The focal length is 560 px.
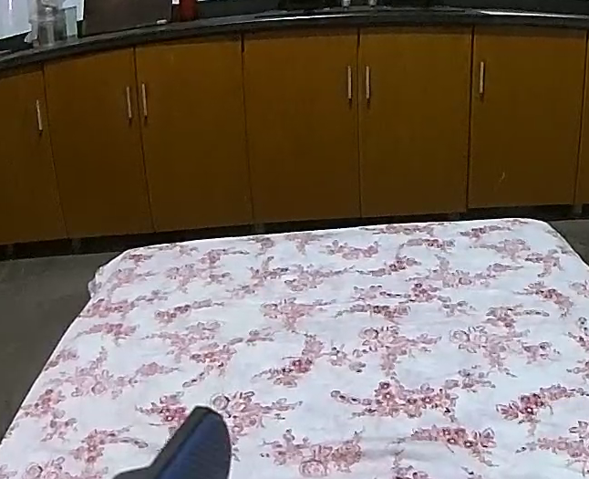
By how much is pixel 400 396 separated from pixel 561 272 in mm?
249

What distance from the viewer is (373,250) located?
0.61 metres

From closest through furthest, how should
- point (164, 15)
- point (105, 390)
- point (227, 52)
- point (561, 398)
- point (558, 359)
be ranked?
point (561, 398) < point (558, 359) < point (105, 390) < point (227, 52) < point (164, 15)

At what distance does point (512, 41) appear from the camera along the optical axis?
168.3 centimetres

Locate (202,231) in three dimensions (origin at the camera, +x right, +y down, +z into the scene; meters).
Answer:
(-0.342, -0.031, 2.057)

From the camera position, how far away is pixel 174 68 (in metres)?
1.79

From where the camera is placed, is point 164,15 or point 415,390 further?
point 164,15

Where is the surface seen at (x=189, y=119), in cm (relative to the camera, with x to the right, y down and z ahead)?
(-37.1, -39.9, 185.8)

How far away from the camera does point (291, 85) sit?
179.9 cm

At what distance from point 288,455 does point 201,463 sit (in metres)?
0.25

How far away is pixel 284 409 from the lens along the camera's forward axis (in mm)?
385

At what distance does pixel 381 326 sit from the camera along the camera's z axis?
0.46m

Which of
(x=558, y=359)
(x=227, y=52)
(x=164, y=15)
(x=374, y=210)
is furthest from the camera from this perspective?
(x=164, y=15)

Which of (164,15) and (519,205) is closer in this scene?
(519,205)

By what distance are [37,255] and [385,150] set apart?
143.7 cm

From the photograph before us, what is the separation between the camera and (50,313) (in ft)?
5.50

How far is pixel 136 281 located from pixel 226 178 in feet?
4.34

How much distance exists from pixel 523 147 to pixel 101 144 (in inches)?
58.78

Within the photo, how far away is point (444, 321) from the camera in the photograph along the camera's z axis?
453 mm

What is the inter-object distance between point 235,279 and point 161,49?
4.633 ft

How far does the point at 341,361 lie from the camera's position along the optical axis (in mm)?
421

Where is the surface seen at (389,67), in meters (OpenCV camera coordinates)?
(0.290, -0.562, 1.753)

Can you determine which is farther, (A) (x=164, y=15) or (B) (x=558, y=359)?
(A) (x=164, y=15)
